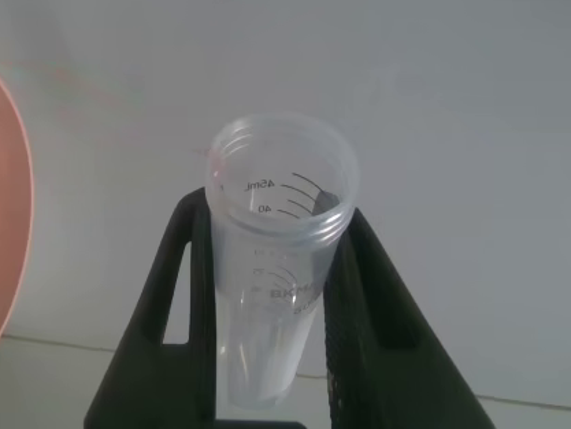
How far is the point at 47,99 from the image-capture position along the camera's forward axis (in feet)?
0.883

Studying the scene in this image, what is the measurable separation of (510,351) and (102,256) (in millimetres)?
351

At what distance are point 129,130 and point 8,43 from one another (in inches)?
3.44

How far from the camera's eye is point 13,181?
0.225 meters

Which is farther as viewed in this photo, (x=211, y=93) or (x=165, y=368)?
(x=211, y=93)

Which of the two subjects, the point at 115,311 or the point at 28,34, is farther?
the point at 115,311

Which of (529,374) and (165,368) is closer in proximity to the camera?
(165,368)

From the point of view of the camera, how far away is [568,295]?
37.9cm

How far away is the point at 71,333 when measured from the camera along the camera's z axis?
1.167 feet

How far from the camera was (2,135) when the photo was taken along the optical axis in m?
0.209

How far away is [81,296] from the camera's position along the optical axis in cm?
33.9

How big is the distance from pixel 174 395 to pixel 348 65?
0.252m

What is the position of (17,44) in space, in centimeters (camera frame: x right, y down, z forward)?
(-16.3, -10.4, 25.3)

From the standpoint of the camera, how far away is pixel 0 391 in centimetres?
37.7

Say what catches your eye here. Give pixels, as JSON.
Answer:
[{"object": "tube", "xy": [280, 270]}]

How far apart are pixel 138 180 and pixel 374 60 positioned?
172 millimetres

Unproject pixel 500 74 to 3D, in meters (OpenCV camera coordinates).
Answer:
(0.132, -0.087, 0.297)

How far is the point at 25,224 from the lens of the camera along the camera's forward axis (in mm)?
232
